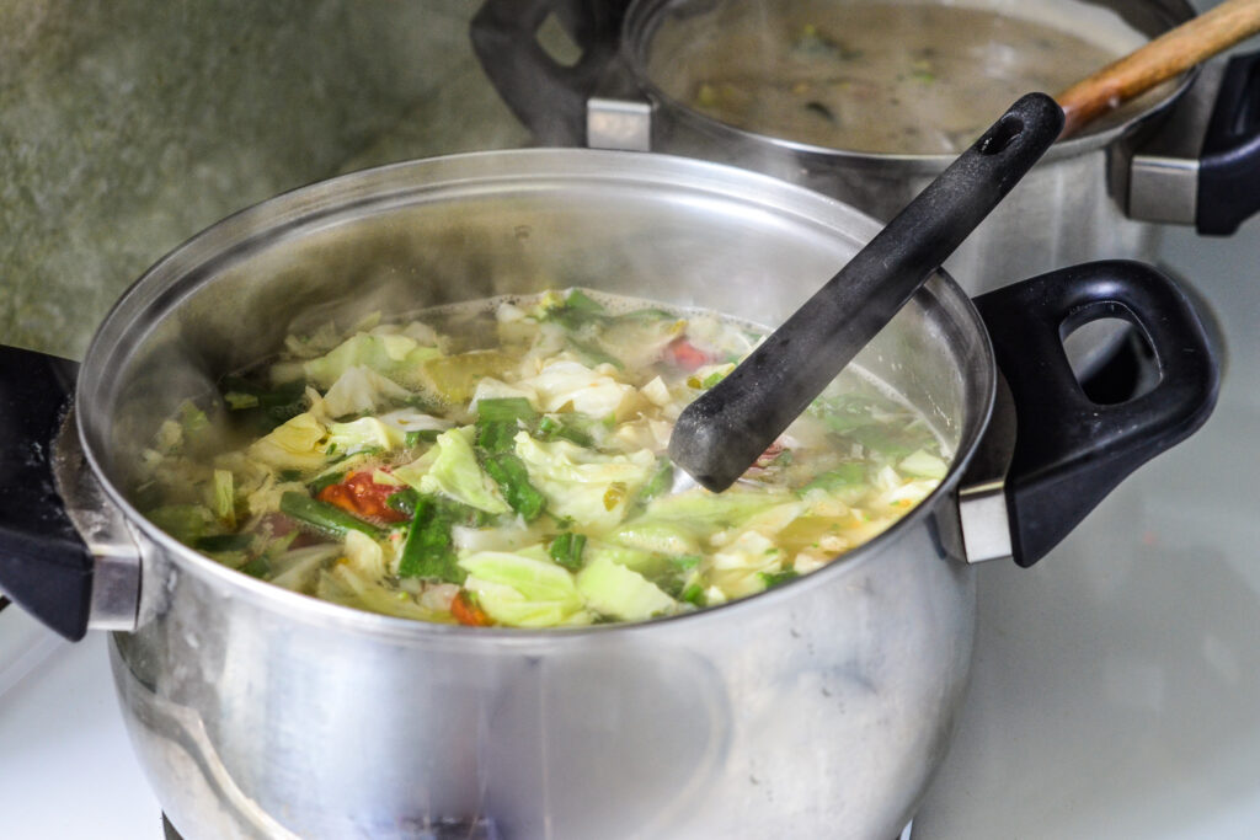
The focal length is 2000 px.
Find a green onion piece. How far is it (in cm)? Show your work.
Position in the image: (324, 517)
Edges: (279, 501), (383, 535)
Apparent size = sqrt((383 - 279)**2 + (535 - 501)**2) = 109 px
Actual size ~ 3.0 cm
Distance = focal length * actual size / apparent size = 2000 * 3.0 / 109 = 55.0 cm
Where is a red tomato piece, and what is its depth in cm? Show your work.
Position in the image: (363, 497)
Edges: (324, 487), (405, 514)
Apparent size = sqrt((405 - 324)**2 + (514 - 487)**2) = 85 px
Actual size ~ 2.3 cm
Distance = focal length * actual size / apparent size = 2000 * 2.3 / 85 = 54.1 cm
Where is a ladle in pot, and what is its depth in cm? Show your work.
Position in the image: (854, 301)
Edges: (677, 482), (1055, 105)
Apparent size = sqrt((1055 - 677)**2 + (482 - 105)**2) = 534 px
Actual size ~ 13.4 cm
Distance = focal length * actual size / apparent size = 2000 * 13.4 / 534 = 50.2 cm
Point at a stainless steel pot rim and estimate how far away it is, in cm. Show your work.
Position in the image: (478, 180)
Edges: (87, 357), (982, 325)
Apparent size = sqrt((982 - 87)**2 + (357 - 325)**2) = 896 px
Actual size ~ 25.2 cm
Distance = focal length * actual size / apparent size = 2000 * 25.2 / 896 = 56.2 cm
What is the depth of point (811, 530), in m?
0.541
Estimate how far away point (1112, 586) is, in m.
0.631
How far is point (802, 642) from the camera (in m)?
0.443
